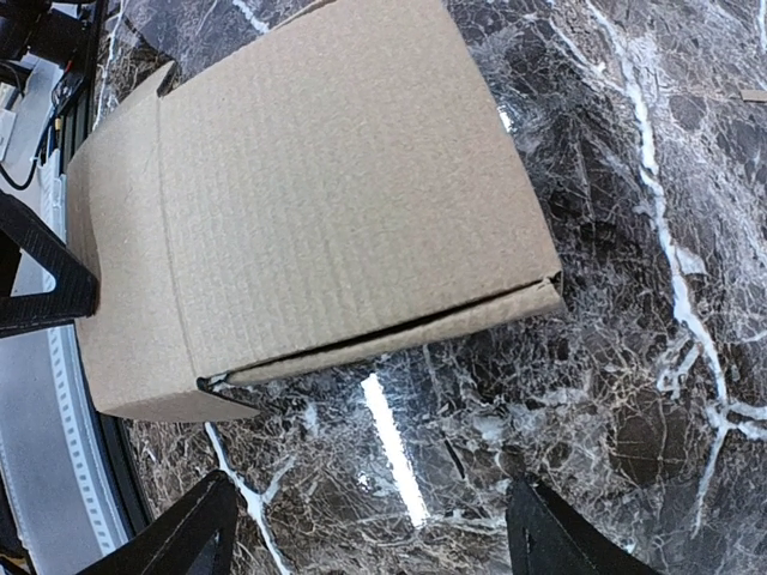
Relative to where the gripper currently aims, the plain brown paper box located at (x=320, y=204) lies one centimetre left and six centimetres up.
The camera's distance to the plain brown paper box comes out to ten centimetres.
